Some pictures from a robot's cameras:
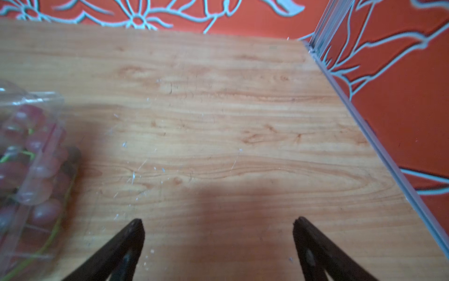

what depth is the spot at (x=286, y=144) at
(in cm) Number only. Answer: 21.2
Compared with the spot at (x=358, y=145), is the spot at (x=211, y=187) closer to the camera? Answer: Yes
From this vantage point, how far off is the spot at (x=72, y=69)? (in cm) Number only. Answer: 25.9
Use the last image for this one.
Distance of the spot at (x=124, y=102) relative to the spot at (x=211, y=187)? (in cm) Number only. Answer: 17.1
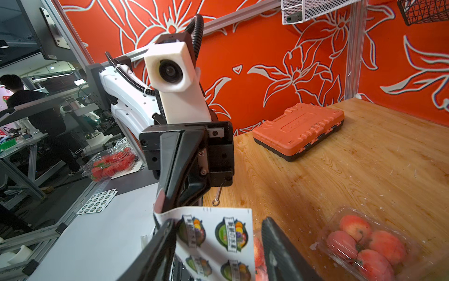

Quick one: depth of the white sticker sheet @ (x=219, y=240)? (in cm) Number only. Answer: 8.6
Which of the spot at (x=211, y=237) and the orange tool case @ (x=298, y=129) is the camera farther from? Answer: orange tool case @ (x=298, y=129)
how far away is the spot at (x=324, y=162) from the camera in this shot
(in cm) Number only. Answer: 45.9
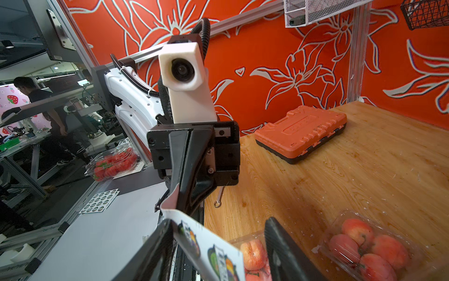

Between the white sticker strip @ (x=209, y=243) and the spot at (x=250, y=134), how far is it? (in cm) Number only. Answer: 67.8
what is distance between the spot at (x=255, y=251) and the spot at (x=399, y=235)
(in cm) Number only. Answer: 26.5
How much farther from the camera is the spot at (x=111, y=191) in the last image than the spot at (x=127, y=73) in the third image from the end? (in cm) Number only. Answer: 39.9
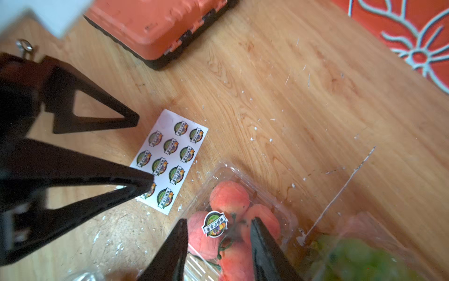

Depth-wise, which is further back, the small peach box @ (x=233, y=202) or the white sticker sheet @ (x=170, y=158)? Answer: white sticker sheet
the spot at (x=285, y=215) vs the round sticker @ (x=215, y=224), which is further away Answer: spot at (x=285, y=215)
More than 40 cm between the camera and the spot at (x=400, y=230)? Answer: No
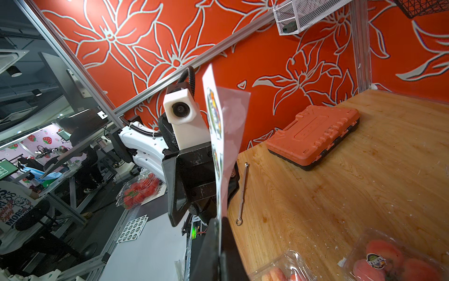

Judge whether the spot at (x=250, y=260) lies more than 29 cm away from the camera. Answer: Yes
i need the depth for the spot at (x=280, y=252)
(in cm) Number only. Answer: 36.2
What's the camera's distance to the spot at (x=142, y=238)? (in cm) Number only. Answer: 61.2
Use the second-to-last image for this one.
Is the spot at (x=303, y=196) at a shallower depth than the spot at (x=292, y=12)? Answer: Yes
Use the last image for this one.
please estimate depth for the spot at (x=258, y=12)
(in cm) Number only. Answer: 58.6
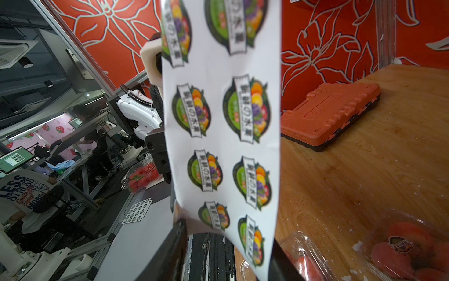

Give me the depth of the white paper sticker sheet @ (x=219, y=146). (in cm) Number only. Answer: 7.7
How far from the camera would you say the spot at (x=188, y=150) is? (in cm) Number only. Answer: 8.2
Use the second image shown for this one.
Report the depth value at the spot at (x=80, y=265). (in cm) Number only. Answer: 41.5
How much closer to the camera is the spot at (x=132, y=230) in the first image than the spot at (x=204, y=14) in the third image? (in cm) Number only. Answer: 48.6
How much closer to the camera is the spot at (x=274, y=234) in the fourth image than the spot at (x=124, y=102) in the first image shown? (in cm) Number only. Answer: 6.8
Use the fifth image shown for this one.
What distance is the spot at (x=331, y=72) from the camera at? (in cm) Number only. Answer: 69.0
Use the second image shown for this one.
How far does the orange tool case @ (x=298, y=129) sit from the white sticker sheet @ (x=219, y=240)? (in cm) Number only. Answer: 52.3
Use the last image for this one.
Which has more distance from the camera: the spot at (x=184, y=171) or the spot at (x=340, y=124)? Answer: spot at (x=340, y=124)
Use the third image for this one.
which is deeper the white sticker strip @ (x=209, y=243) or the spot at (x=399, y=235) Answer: spot at (x=399, y=235)
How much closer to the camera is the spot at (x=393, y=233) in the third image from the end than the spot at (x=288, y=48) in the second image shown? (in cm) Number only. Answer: 45.2
